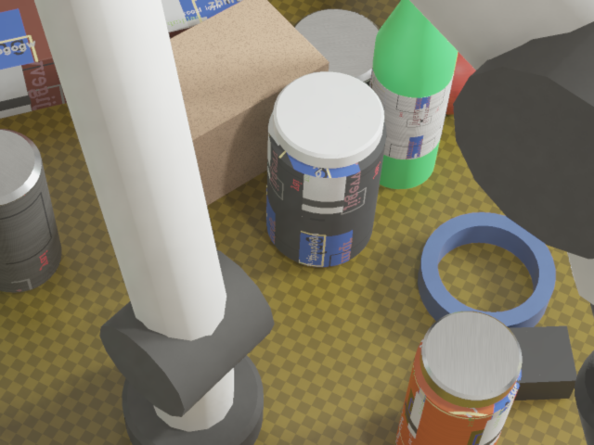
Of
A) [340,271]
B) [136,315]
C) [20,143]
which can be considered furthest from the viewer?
[340,271]

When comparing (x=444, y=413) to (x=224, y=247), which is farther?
(x=224, y=247)

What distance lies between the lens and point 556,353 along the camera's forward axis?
90.2cm

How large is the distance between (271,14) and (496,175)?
0.593 meters

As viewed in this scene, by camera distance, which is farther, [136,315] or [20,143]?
[20,143]

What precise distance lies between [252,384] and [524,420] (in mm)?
197

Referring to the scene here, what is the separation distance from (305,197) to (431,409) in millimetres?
188

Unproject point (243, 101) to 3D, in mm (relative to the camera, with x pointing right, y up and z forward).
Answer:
(-39, 89, 938)

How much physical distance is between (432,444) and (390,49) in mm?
278

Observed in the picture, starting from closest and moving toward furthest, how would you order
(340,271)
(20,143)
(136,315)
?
(136,315), (20,143), (340,271)

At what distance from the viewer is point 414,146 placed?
0.966 meters

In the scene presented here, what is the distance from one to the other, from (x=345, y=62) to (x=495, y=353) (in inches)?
13.77

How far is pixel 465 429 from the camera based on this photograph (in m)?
0.785

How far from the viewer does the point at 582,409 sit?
1.561 ft

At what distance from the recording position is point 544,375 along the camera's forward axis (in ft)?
2.929

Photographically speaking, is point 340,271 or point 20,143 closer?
point 20,143

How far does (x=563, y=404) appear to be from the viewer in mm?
912

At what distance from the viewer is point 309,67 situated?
0.958 meters

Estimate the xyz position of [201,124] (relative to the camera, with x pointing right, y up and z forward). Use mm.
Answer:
(-69, 71, 925)

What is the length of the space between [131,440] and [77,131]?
311mm

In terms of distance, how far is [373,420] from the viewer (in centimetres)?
90.1

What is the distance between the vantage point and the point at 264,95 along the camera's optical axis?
94.2cm

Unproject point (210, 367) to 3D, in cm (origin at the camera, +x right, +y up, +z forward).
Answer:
(-5.2, -8.8, 76.5)
